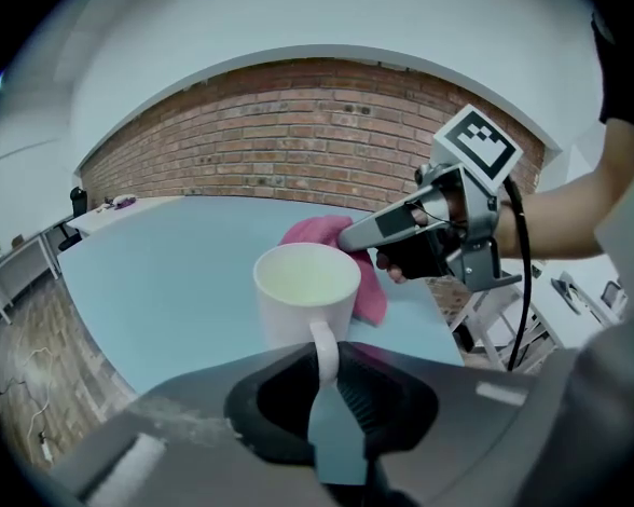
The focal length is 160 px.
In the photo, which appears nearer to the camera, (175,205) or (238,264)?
(238,264)

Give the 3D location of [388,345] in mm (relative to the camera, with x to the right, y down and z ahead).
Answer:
(81, 104, 159)

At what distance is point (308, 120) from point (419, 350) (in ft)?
2.720

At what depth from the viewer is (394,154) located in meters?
0.593

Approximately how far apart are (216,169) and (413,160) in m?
0.975

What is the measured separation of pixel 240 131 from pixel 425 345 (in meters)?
0.997

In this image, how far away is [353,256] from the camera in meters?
0.167

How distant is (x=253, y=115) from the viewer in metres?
0.609

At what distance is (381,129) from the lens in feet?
1.830

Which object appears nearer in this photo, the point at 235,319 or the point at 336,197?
the point at 235,319

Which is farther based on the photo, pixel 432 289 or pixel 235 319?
pixel 432 289

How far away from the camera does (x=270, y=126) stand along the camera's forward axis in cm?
62.6

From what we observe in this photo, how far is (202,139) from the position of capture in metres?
0.687

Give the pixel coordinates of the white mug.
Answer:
(308, 293)

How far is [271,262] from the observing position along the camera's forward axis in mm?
127

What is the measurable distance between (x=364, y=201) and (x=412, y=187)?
0.225 metres

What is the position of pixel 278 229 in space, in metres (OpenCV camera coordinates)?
(-0.104, -0.066, 0.435)

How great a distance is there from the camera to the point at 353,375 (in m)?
0.080
